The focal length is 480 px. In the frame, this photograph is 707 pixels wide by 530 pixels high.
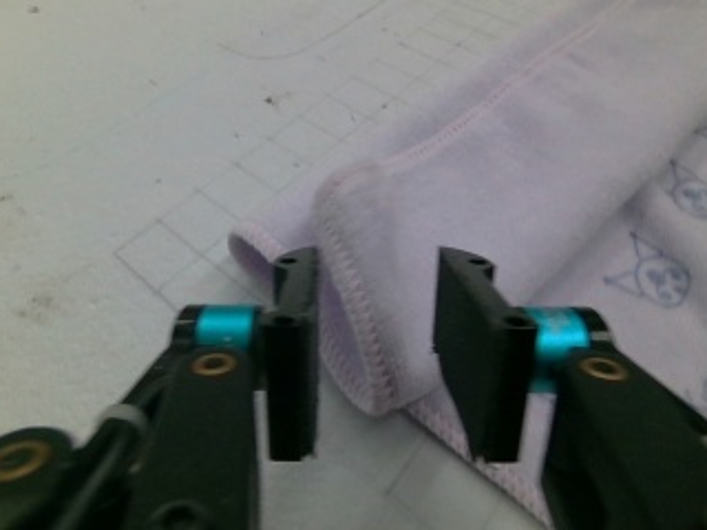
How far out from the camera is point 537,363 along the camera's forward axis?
0.078m

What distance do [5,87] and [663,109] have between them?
0.295 metres

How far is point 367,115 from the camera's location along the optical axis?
8.41 inches

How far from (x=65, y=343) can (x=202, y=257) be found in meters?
0.050

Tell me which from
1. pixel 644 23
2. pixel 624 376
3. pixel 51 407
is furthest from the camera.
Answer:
pixel 644 23

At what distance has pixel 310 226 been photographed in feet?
0.498

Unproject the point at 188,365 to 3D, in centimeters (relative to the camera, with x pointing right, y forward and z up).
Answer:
(-2.4, 6.8, -1.5)

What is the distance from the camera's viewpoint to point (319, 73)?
9.08 inches

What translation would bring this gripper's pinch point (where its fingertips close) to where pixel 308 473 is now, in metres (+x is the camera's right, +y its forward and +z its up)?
(-0.017, 0.012, -0.049)

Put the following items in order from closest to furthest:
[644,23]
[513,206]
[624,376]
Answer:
[624,376]
[513,206]
[644,23]

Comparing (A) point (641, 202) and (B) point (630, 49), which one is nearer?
(A) point (641, 202)

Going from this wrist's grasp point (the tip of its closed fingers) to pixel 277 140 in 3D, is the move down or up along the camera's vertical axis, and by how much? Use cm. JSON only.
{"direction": "up", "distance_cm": 5.9}

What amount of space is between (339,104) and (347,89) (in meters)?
0.013

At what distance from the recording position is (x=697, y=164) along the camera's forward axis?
212 millimetres

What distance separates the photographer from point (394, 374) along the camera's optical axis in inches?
4.47

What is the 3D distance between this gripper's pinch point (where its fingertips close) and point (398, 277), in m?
0.026

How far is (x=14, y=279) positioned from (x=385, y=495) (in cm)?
13.7

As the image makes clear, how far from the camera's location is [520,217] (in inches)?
6.64

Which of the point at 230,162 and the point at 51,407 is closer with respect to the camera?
the point at 51,407

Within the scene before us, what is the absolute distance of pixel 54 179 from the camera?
0.590 ft

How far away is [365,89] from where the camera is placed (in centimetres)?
22.6

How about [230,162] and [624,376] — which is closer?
[624,376]

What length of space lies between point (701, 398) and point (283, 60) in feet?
0.711

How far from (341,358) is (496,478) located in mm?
52

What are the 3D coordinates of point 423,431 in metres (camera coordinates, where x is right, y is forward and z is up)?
(0.019, 0.130, -0.045)

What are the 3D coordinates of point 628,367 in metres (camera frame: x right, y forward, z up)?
(0.040, 0.072, -0.015)

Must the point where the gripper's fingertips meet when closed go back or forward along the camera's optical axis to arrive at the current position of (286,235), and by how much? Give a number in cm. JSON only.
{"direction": "forward", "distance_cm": 3.9}
